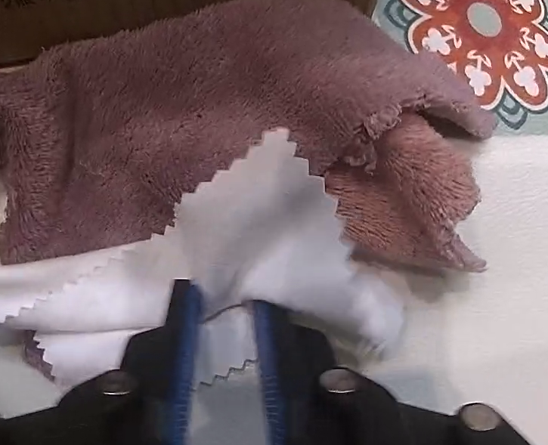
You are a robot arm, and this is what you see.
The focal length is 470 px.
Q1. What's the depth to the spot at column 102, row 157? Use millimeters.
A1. 129 mm

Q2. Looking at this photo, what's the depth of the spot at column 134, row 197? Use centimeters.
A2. 13 cm

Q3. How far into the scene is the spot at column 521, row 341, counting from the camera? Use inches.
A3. 5 in

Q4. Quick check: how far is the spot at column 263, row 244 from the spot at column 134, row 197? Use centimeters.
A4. 4 cm

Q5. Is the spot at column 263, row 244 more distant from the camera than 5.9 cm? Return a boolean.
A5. true

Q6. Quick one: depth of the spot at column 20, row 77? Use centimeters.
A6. 12 cm

